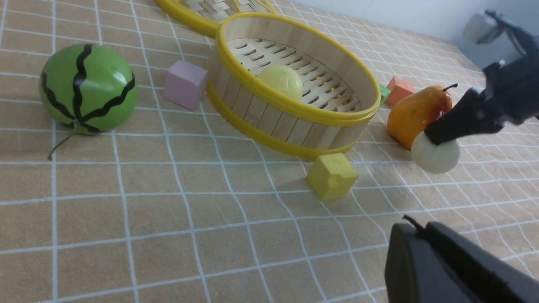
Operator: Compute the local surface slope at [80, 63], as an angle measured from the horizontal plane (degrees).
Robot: 27°
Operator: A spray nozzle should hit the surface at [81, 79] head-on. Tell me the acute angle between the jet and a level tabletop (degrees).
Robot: 45°
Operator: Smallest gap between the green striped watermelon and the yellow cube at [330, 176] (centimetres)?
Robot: 18 cm
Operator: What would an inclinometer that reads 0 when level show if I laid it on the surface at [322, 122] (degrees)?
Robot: 86°
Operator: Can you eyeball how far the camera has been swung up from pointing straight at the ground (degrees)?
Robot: 52°
